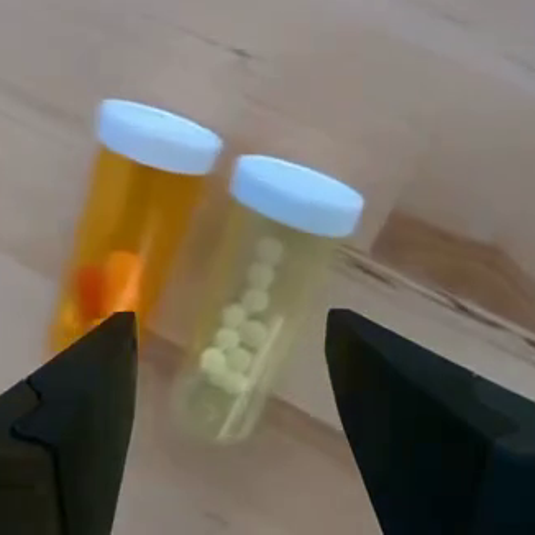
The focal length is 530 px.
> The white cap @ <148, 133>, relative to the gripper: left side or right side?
left
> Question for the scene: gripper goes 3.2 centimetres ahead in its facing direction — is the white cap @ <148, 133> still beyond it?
no
